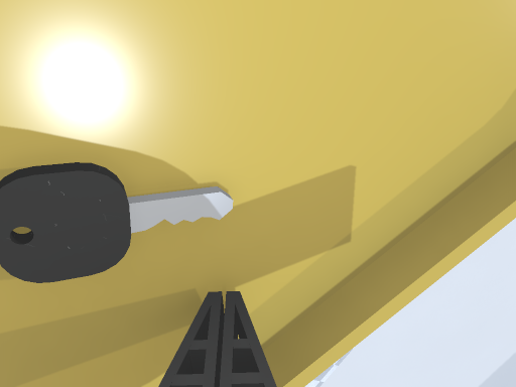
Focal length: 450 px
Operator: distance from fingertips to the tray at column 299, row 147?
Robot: The gap between the jaw tips and the tray at column 299, row 147 is about 4.6 centimeters.
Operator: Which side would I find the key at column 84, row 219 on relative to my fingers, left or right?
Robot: The key at column 84, row 219 is positioned to the gripper's left.
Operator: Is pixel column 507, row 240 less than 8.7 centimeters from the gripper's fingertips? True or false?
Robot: False
